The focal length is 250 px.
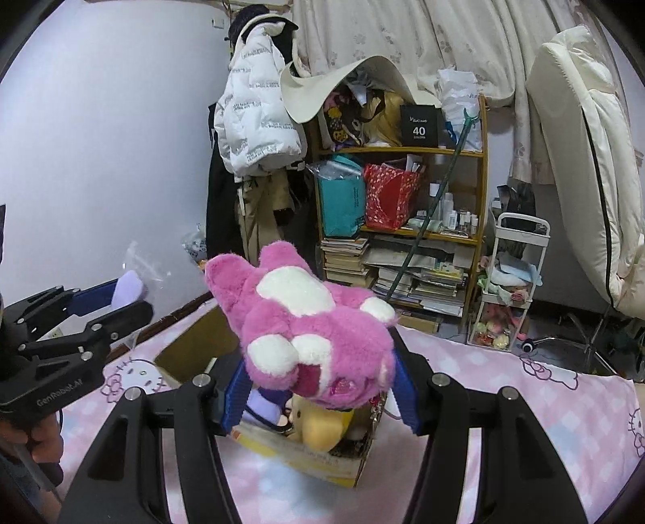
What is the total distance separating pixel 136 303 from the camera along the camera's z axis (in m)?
0.132

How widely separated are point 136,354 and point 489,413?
1.861 feet

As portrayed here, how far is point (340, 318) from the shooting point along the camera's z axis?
104 mm

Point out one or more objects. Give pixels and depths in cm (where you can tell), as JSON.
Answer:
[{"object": "pink checked bed cover", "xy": [531, 373]}, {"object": "cluttered wooden shelf", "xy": [403, 151], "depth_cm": 80.7}, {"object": "pink plush toy", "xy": [306, 326], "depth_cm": 10.0}]

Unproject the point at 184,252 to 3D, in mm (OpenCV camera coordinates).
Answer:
(-703, -77, 1145)

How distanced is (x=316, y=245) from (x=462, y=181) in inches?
29.43

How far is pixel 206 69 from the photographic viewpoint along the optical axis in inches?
37.37

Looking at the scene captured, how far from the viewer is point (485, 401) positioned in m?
0.062

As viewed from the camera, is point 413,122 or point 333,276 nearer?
point 413,122

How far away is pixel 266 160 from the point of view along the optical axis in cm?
74.6

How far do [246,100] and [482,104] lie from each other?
2.684 feet

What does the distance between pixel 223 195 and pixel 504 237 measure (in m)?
1.079

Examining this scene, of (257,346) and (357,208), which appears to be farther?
(357,208)

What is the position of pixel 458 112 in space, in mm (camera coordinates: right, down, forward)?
(484, -545, 648)

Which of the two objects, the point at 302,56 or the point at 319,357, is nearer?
the point at 319,357

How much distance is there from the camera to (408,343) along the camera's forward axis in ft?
1.277

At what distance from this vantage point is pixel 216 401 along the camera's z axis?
0.222 feet

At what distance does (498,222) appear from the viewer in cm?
60.5
